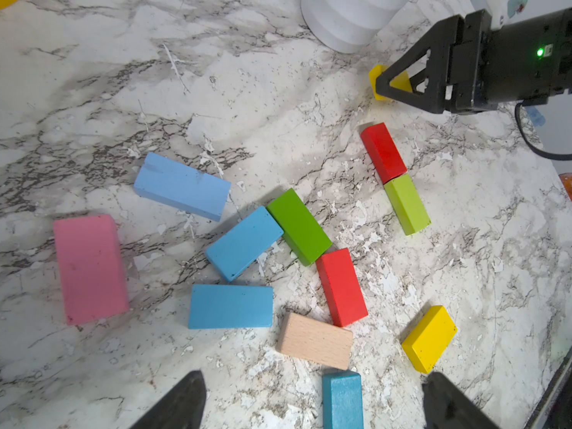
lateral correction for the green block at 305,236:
Left by 0.6 cm
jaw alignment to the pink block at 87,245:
Left by 13.9 cm, up by 1.1 cm
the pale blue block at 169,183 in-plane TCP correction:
Left by 10.4 cm, up by 3.5 cm
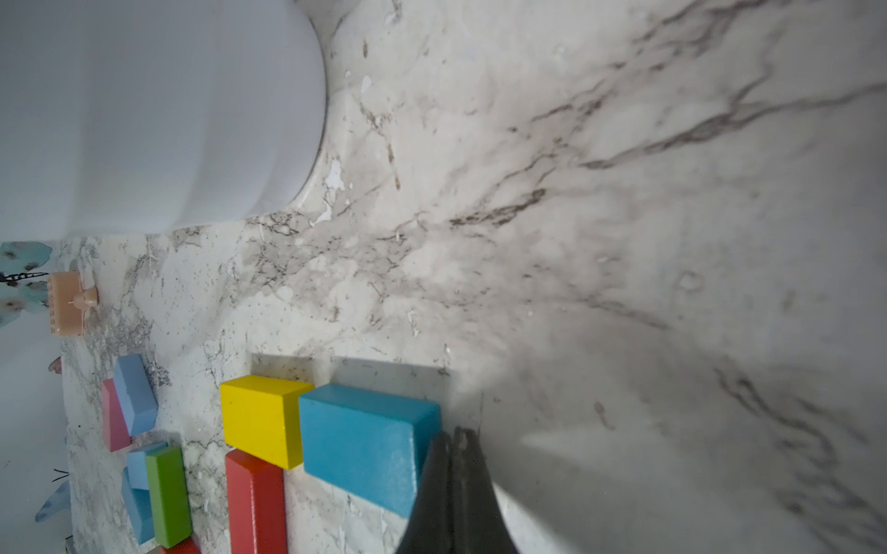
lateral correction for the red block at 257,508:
Left by 9.1 cm
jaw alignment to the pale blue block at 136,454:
Left by 25.5 cm, down by 14.9 cm
